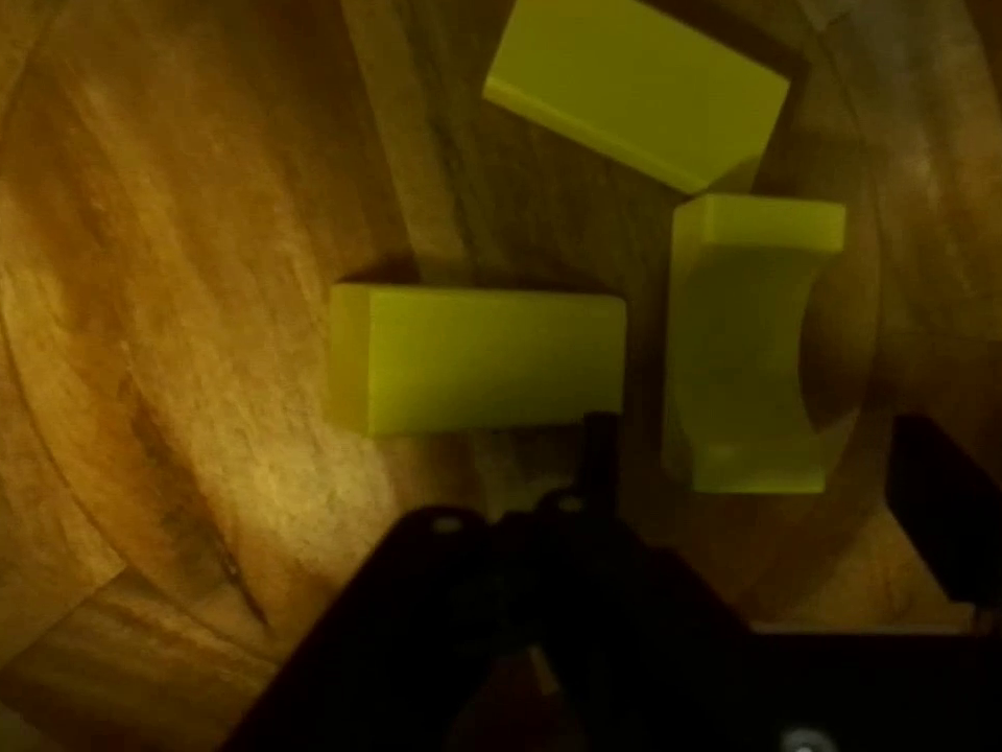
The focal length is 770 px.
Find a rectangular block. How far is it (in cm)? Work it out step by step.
Position in the image: (493, 361)
Opposite edges: (328, 357), (623, 372)
Size in pixels = √((623 - 328)² + (372 - 357)²) = 295 px
Real size ≈ 6.3 cm
Depth = focal length × real size / size in pixels = 770 × 6.3 / 295 = 16.4 cm
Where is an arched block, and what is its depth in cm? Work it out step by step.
Position in the image: (733, 335)
Opposite edges: (756, 197), (756, 493)
Size in pixels = 493 - 197 = 296 px
Real size ≈ 6.2 cm
Depth = focal length × real size / size in pixels = 770 × 6.2 / 296 = 16.1 cm
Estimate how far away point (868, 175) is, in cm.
18.2
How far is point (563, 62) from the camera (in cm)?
15.3
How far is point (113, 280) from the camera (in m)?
0.149
